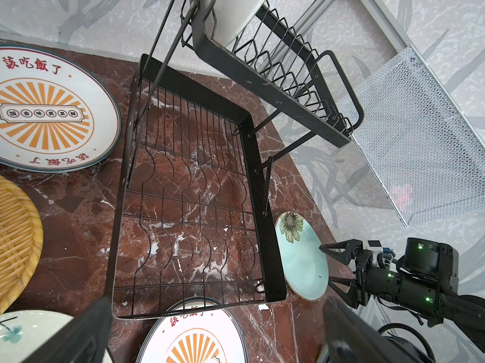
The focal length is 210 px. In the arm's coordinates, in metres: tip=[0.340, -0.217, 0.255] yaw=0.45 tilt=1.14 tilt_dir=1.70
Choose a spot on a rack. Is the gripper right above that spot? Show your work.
Rack: at (261, 203)
Where the gripper would land: (102, 327)
Gap right in the picture ≈ 0.250 m
Gap up in the picture ≈ 0.215 m
Picture right, in the arm's axes = (cos(yaw), sin(yaw)) = (cos(0.45), sin(0.45)) = (0.900, 0.435)
Picture up, in the arm's axes = (-sin(yaw), cos(yaw)) = (-0.435, 0.900)
Move = gap right × picture right + gap up × picture up = 0.250 × (0.900, 0.435) + 0.215 × (-0.435, 0.900) = (0.131, 0.302) m
Goal = tip + move = (0.340, -0.217) + (0.131, 0.302) = (0.471, 0.085) m
Length of the move = √(0.131² + 0.302²) = 0.329 m
Lined up (within 0.02 m)? 0.329 ≥ 0.02, so no
